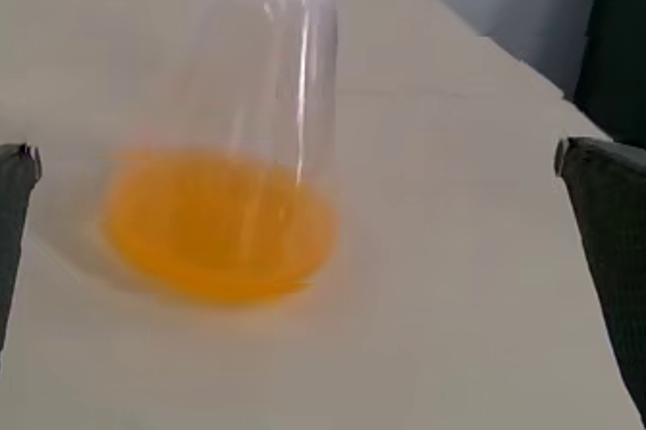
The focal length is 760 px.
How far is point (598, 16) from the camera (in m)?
0.850
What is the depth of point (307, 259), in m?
0.309
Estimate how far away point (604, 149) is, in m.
0.093
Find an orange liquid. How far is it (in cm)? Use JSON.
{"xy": [182, 220], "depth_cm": 30.8}
